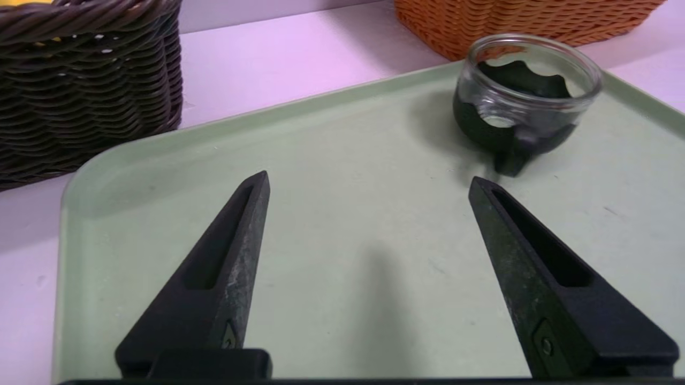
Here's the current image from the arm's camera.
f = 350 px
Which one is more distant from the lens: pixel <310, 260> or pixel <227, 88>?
Farther: pixel <227, 88>
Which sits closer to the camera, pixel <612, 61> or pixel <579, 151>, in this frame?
Pixel <579, 151> is nearer the lens.
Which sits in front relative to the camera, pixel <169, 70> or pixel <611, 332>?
Pixel <611, 332> is nearer.
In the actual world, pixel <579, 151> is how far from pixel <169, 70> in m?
0.263 meters or so.
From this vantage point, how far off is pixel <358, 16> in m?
The camera is 0.361 meters from pixel <358, 16>.
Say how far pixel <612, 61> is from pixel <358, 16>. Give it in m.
Looks like 0.246 meters.
